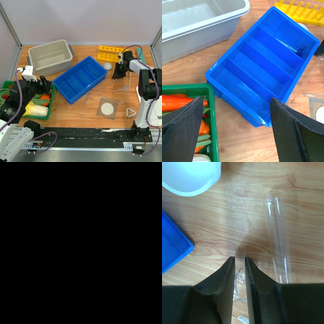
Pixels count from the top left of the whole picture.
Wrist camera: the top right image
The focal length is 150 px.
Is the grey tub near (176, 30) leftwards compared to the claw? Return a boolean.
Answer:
True
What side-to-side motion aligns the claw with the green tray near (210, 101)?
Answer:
64 mm to the left to line up with the green tray near (210, 101).
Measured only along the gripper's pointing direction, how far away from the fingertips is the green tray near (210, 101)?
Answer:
Still 101 mm.
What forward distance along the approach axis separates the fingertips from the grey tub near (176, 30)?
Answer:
Around 187 mm forward.
